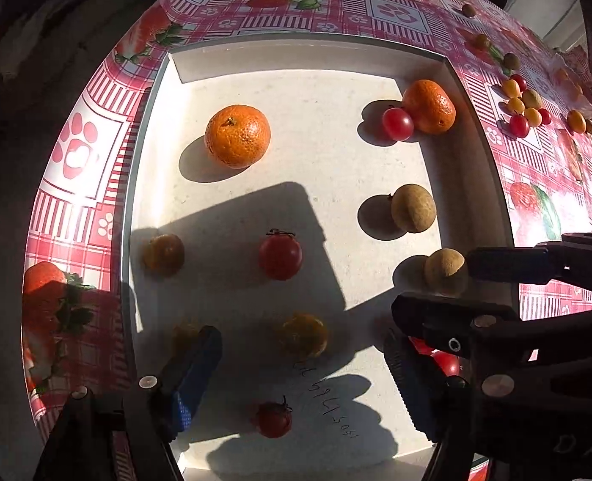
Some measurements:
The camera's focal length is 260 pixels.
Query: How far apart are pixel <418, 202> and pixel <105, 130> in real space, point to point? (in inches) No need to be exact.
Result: 8 inches
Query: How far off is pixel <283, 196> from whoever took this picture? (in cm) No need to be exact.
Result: 15 centimeters
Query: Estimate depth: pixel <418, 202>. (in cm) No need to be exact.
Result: 12 centimeters
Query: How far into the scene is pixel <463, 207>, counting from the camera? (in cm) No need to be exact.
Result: 15 centimeters
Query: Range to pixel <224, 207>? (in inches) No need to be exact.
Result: 6 inches
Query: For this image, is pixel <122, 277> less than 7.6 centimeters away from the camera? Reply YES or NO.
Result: NO
